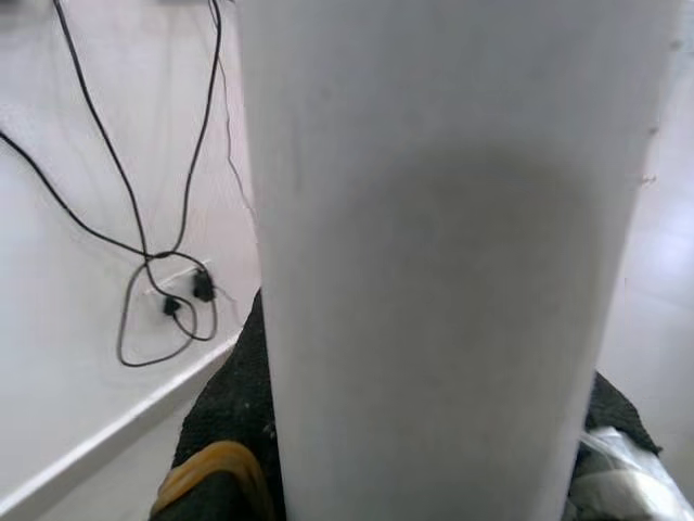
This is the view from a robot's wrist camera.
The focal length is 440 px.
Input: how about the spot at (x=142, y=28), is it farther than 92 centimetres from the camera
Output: No
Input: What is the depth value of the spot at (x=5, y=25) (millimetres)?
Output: ~523 millimetres
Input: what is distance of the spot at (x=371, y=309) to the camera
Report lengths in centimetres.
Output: ~5.5 centimetres
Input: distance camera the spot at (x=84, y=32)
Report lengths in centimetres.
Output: ~58.6 centimetres
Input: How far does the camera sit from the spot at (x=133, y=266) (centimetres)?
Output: ~76.2 centimetres
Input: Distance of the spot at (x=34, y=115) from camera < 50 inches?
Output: Yes
